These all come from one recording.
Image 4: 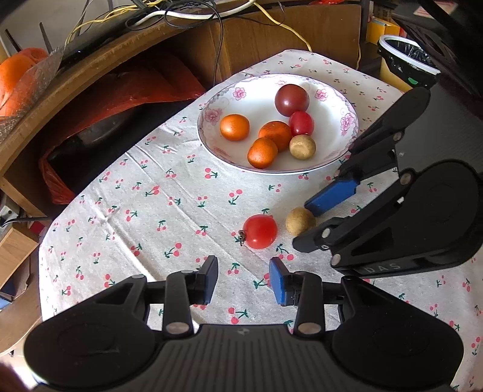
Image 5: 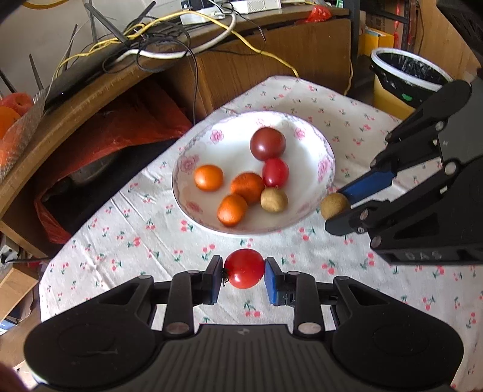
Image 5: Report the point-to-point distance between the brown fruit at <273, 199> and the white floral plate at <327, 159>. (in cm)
7.5
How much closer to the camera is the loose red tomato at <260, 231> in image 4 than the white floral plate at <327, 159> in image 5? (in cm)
4.8
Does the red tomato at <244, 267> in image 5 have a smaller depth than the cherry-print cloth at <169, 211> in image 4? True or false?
true
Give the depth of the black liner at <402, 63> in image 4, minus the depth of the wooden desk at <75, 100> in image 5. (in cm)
14.0
